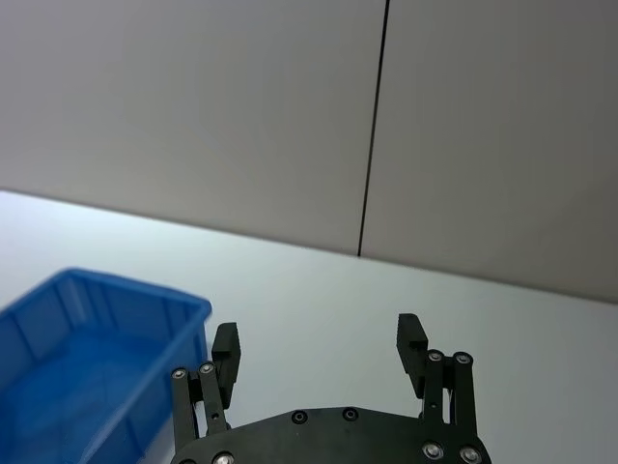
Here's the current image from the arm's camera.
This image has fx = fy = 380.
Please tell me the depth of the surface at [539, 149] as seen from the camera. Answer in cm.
about 43.5 cm
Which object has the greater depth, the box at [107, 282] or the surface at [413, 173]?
the surface at [413, 173]
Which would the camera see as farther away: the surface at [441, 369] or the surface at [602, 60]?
the surface at [602, 60]
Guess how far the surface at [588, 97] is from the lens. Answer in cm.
about 39.7 cm
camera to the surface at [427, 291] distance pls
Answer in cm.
about 50.0 cm
